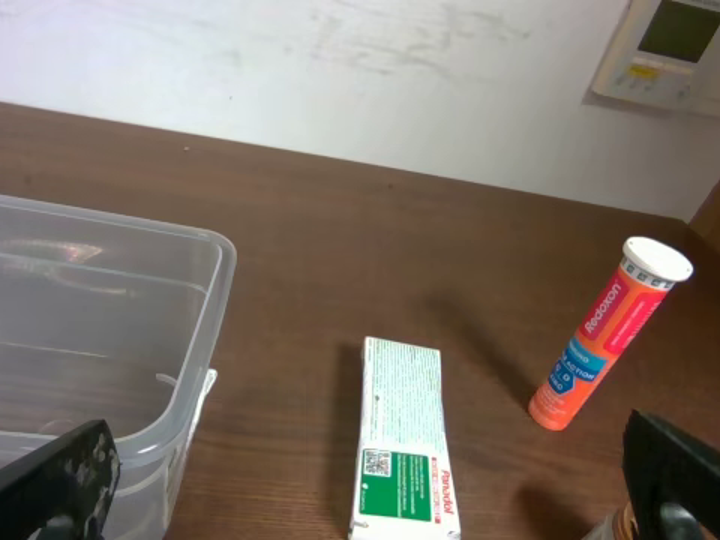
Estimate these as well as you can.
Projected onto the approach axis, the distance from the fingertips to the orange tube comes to 6 inches.
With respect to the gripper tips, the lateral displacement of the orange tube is 6 inches to the right.
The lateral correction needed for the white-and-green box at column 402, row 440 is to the right.
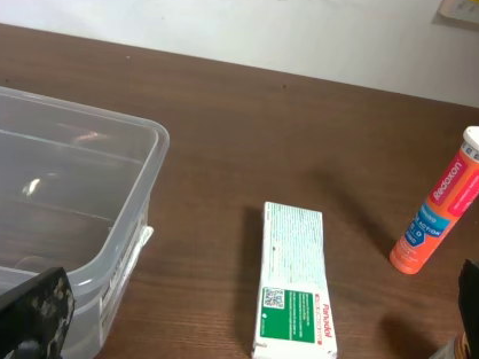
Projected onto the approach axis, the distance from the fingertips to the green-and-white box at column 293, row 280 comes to 5 inches.
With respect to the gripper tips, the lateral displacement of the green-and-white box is 1 inch to the right.
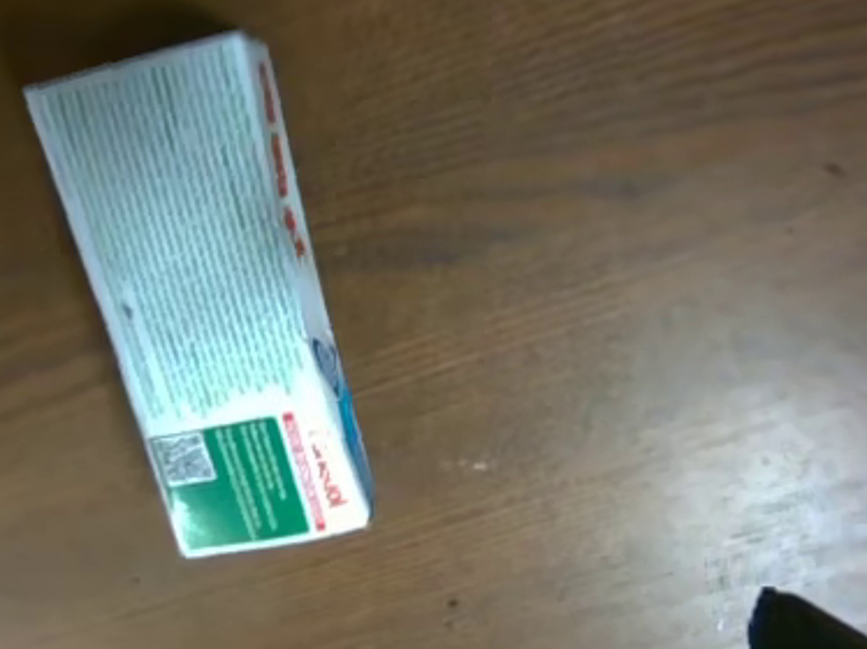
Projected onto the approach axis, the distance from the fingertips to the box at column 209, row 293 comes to 4 inches.
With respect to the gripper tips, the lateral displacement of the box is 1 inch to the left.
